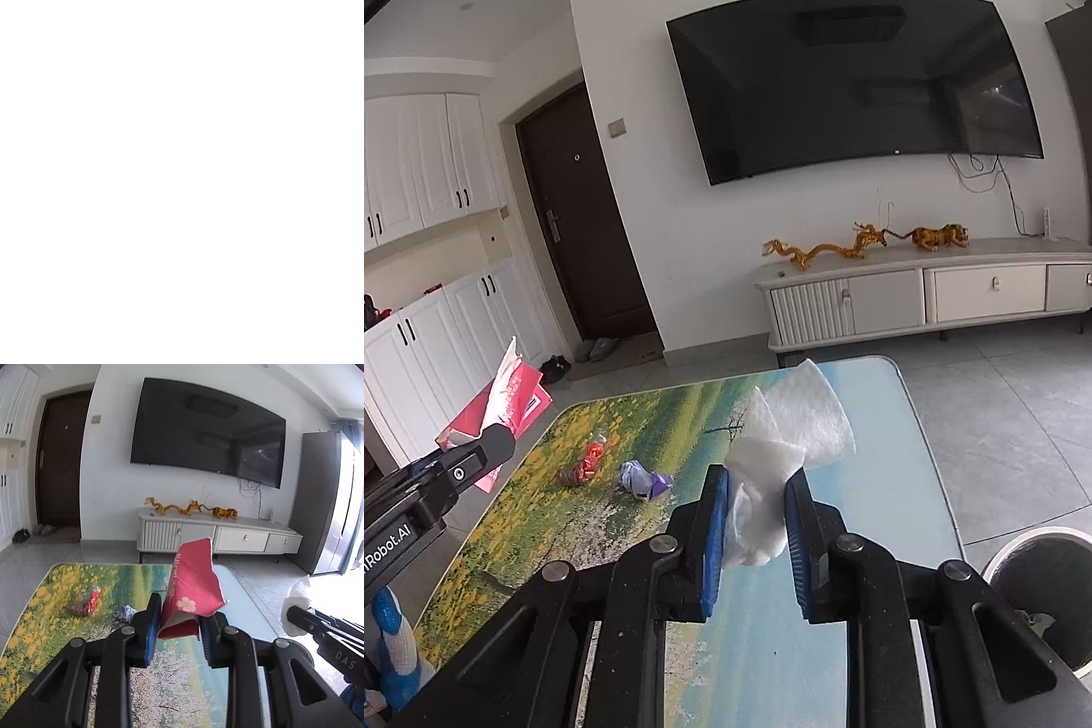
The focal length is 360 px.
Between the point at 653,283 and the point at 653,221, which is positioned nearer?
the point at 653,221

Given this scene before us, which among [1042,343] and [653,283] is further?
[653,283]

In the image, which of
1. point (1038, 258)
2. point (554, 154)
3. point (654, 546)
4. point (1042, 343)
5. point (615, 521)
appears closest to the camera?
point (654, 546)

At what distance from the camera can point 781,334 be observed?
1368mm

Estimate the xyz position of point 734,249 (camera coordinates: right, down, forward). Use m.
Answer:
(0.026, -0.508, 1.532)

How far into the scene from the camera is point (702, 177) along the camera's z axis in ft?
4.611

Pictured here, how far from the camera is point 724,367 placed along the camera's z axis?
168.3 cm

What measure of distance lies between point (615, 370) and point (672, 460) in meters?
1.815

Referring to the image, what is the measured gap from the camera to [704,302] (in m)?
1.688

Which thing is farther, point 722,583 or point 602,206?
point 602,206

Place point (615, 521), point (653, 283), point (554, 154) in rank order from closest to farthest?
point (615, 521)
point (653, 283)
point (554, 154)

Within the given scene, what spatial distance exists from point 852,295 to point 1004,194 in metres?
0.978

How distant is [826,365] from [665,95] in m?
1.492

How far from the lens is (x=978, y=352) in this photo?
119.9 centimetres

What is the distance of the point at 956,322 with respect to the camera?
121.0cm

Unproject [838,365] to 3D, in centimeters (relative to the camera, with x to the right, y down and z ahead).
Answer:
(15.8, 0.1, 49.4)

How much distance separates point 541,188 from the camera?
2168 mm

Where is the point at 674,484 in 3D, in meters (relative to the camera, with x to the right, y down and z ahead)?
(-0.061, 0.130, 0.371)

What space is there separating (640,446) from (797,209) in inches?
49.66

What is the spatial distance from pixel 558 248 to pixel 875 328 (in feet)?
7.432

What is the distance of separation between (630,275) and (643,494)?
2199mm

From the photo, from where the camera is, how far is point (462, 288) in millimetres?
1719

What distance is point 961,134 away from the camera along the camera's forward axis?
1029 mm
